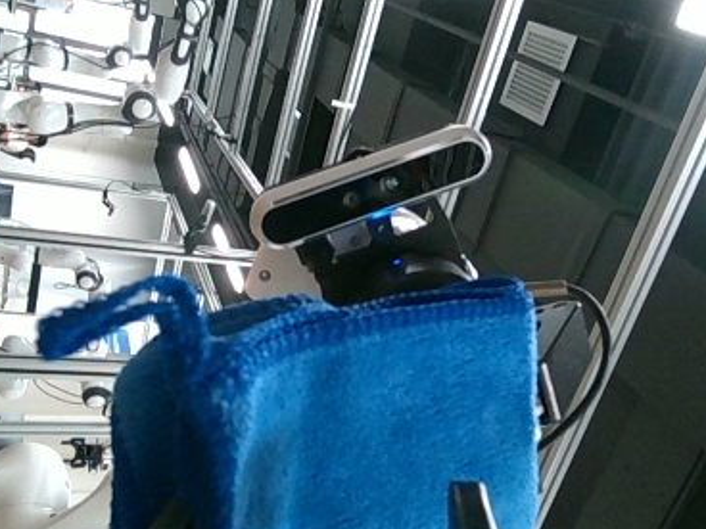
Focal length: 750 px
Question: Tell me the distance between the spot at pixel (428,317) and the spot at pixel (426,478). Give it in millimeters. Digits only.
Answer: 42

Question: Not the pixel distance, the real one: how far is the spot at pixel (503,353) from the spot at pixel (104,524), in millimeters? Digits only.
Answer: 688

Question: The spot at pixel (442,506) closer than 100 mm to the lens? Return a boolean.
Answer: false

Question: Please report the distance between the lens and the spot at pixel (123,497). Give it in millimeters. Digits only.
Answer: 151

